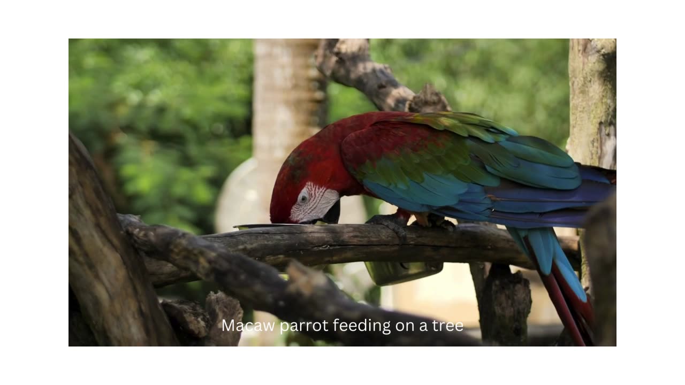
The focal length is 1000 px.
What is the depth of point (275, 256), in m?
1.40
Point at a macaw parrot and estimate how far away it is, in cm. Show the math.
Pixel: (454, 185)
Edges: (297, 147), (582, 221)
Size in the image = sqrt((582 - 297)**2 + (221 - 147)**2) = 294 px
Actual size ~ 44.3 cm
Distance from the camera = focal length * actual size / size in the image = 1000 * 44.3 / 294 = 150.7 cm
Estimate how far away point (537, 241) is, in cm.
146.6
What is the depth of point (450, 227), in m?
1.62
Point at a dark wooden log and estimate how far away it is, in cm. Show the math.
Pixel: (363, 245)
Edges: (147, 259), (575, 241)
Size in the image = sqrt((575 - 147)**2 + (259 - 241)**2) = 428 px
Actual size ~ 64.2 cm
Distance from the camera = focal length * actual size / size in the image = 1000 * 64.2 / 428 = 150.0 cm
